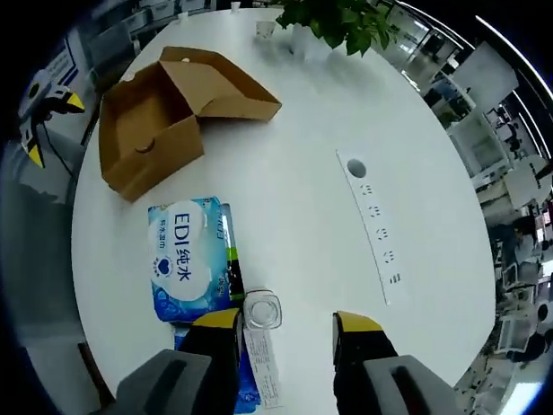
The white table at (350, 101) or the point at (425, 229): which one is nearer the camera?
The point at (425, 229).

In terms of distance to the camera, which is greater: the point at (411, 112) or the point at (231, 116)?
The point at (411, 112).

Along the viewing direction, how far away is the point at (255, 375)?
Approx. 5.7 inches.

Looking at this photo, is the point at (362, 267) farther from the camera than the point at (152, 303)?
Yes.

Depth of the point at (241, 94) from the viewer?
Approx. 13.6 inches.

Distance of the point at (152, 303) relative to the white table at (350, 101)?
Approx. 23.1 inches.

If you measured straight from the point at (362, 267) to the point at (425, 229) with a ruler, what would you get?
Approx. 7.8 inches.

